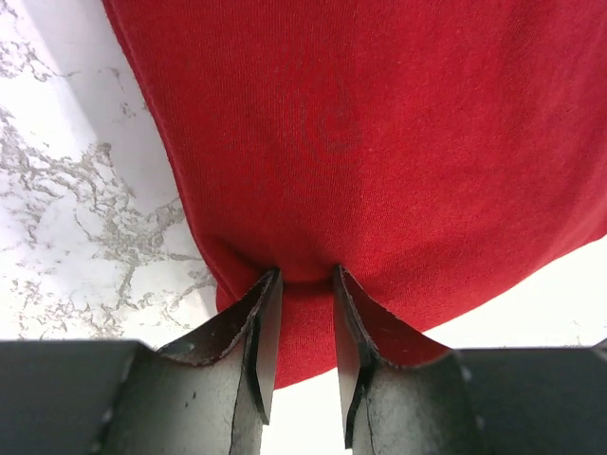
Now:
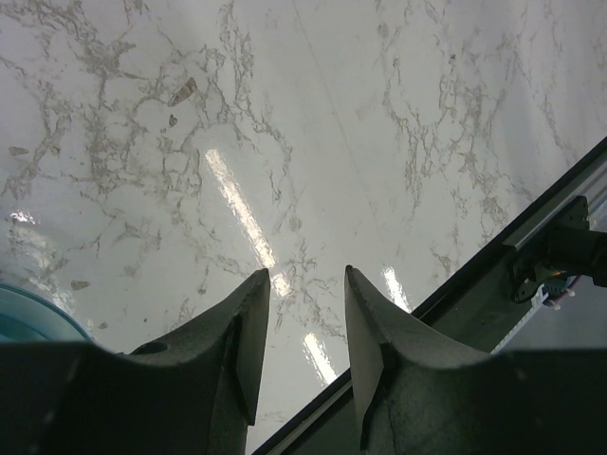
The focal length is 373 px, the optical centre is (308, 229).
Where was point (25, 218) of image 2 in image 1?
out of view
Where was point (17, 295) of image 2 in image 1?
out of view
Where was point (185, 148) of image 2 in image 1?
hidden
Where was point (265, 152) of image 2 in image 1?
hidden
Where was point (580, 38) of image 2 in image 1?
out of view
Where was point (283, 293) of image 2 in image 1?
out of view
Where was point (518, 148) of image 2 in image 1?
out of view
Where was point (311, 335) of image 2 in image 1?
out of view
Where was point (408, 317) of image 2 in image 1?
on the gripper
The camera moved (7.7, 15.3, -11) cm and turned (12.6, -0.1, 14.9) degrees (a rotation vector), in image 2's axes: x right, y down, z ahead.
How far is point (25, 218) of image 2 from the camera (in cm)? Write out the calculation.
Same point in image 1: out of view, so can't triangulate
Depth ≈ 22.5 cm
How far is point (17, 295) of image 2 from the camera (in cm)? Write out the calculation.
Same point in image 1: out of view, so can't triangulate
Depth ≈ 16.5 cm
